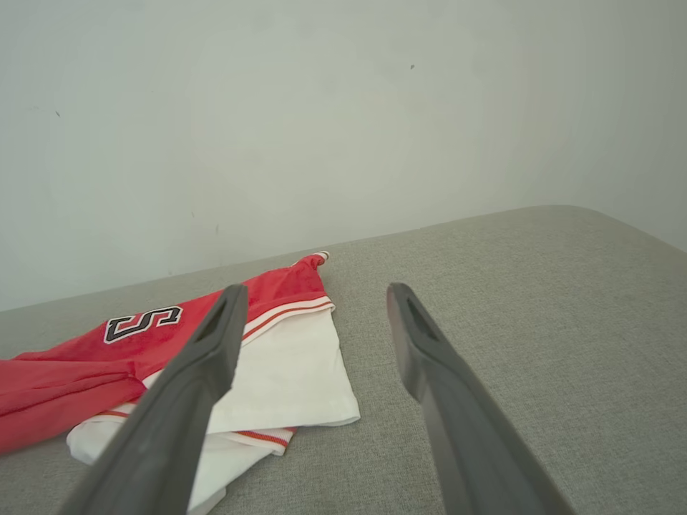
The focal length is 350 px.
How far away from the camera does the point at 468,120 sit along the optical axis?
580 millimetres

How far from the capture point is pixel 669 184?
26.28 inches

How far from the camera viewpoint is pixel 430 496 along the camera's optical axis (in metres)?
0.188

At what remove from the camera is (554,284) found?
32.3 cm

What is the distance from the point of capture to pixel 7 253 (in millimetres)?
603

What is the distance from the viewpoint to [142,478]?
5.5 centimetres

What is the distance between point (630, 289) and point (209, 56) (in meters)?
0.585

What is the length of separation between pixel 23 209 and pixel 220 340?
2.390ft

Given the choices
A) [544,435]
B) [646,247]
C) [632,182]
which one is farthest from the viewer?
[632,182]

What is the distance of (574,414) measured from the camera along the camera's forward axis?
0.705ft

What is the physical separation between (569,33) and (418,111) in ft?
0.827

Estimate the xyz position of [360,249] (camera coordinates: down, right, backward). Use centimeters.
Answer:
(-1.0, 2.0, -44.3)

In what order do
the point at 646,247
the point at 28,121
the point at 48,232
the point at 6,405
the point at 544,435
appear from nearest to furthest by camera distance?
the point at 544,435 < the point at 6,405 < the point at 646,247 < the point at 28,121 < the point at 48,232

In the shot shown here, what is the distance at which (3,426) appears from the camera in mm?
228

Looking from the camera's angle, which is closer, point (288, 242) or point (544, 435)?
point (544, 435)

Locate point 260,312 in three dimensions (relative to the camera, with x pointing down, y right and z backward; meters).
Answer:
(0.047, -0.071, -0.297)

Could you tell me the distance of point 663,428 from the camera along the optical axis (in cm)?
20.2

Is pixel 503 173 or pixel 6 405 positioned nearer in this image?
pixel 6 405

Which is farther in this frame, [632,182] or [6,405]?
[632,182]

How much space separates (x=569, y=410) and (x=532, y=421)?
26mm

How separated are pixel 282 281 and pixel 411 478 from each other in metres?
0.190

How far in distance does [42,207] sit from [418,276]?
646 mm

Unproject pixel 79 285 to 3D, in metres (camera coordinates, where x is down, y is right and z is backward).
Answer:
(0.053, -0.508, -0.645)
